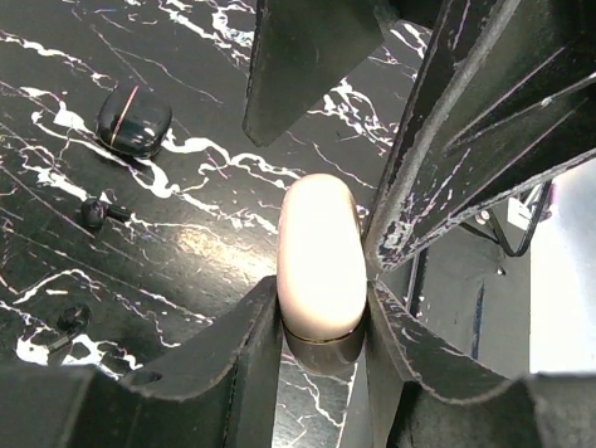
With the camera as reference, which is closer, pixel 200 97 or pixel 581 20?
pixel 581 20

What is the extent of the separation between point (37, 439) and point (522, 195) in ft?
1.807

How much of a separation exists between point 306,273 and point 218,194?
259 millimetres

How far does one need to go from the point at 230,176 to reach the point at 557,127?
10.95 inches

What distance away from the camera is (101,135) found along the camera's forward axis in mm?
339

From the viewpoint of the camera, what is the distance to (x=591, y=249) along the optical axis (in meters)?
0.527

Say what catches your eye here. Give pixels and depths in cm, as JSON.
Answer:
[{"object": "small black closed clamshell case", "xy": [132, 121], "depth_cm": 34.0}, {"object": "cream rounded capsule", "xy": [321, 252], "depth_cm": 12.1}]

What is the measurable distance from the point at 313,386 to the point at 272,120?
0.682 feet

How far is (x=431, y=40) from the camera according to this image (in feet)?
0.348

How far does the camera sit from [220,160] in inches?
15.01

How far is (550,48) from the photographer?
11.4 centimetres

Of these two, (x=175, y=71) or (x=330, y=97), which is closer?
(x=175, y=71)

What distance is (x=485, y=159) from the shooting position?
0.410 feet

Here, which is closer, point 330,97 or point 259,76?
point 259,76

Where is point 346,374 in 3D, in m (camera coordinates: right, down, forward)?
(0.035, 0.107, 0.345)

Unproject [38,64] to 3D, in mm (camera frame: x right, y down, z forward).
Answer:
(-182, -112, 355)

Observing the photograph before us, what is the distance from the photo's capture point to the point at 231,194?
37.2 cm

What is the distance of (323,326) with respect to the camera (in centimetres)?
11.5
